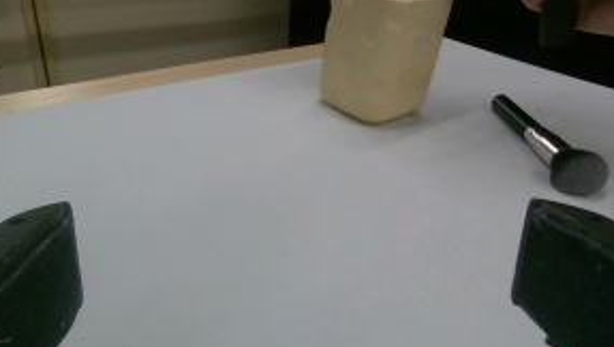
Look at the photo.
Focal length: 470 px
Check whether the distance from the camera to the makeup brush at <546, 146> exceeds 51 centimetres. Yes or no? no
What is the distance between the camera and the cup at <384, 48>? Somewhere near 39 centimetres.
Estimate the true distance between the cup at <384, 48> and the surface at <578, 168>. Estimated: 17 centimetres.
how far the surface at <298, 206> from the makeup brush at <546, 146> Around 22 centimetres, point to point.
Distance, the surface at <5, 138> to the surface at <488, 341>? Just about 35 centimetres.
